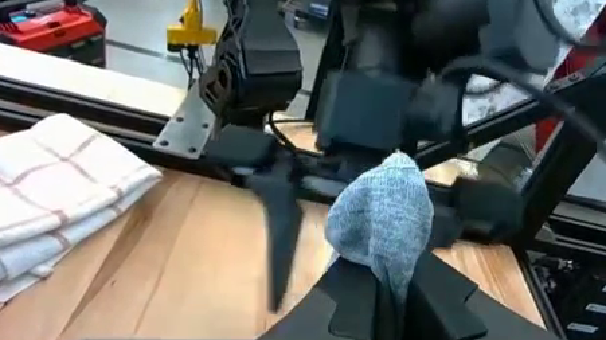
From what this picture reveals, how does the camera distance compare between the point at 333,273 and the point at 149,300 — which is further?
the point at 149,300

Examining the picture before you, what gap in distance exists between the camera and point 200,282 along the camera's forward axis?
0.388m

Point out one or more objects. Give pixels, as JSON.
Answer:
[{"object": "grey T-shirt", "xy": [378, 213]}]

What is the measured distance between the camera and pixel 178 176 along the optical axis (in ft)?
1.621

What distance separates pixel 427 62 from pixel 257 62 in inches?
7.78

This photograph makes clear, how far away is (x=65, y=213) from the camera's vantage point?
0.373 meters

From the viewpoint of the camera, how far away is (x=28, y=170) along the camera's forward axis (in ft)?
1.333

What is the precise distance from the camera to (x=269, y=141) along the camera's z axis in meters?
0.270

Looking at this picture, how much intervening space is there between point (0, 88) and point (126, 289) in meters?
0.302

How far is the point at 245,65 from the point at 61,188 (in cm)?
19.6

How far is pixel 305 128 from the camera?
0.636 meters

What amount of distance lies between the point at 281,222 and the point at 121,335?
0.170 metres

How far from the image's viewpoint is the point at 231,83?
1.412ft

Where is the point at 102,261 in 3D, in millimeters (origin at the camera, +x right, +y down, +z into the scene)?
(-169, 78, 383)

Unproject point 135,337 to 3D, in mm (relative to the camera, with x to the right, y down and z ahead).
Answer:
(-125, 126, 335)

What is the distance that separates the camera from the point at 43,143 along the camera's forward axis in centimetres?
44.0

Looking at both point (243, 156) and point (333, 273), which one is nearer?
point (333, 273)

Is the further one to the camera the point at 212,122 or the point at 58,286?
the point at 212,122
